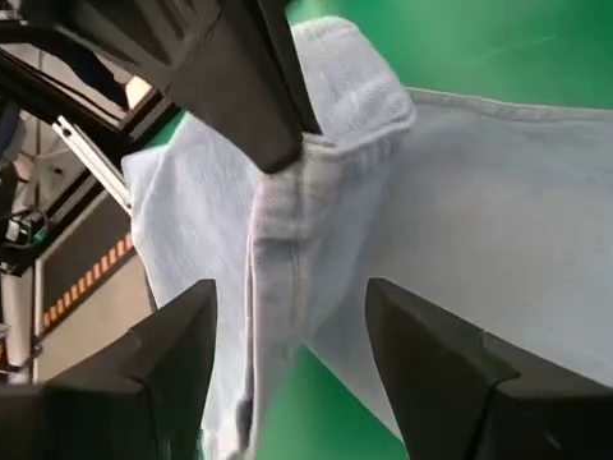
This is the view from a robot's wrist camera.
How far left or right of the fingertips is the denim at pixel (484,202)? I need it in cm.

Right by 12.9 centimeters.

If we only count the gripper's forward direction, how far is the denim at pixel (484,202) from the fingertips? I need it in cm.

About 15.0 centimeters.

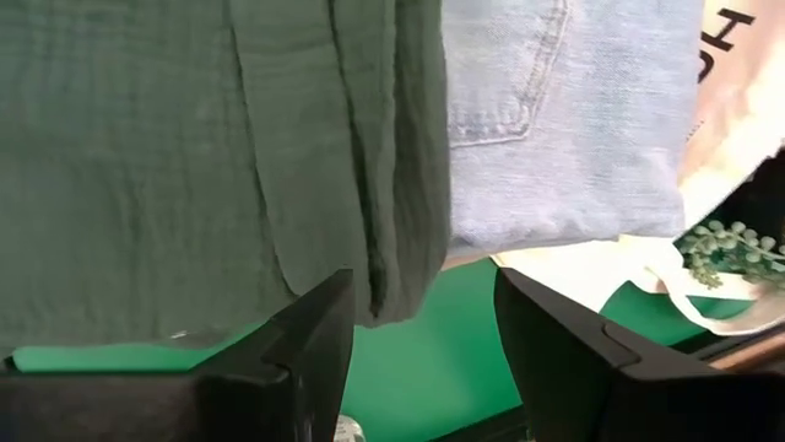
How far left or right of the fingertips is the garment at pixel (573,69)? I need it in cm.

Right by 8.4 centimeters.

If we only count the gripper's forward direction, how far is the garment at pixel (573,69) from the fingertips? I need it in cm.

About 12.7 centimeters.

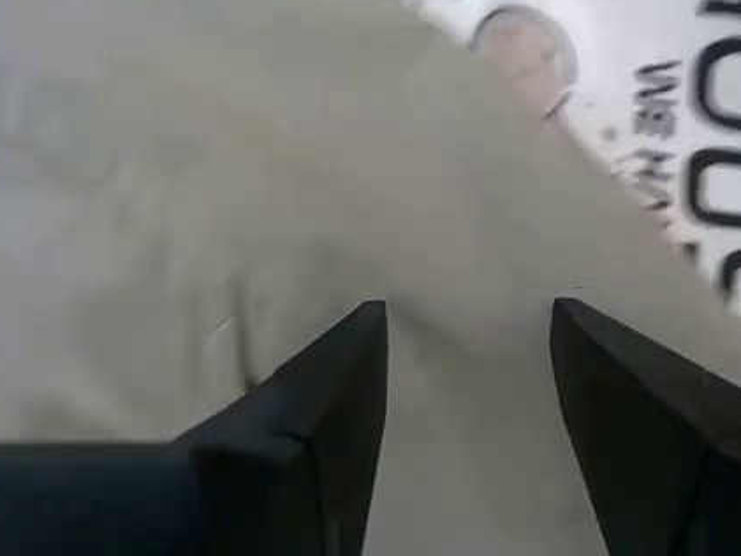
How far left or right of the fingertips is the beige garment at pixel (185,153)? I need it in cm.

Left by 6.7 centimeters.

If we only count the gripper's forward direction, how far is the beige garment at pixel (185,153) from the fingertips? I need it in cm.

About 4.2 centimeters.

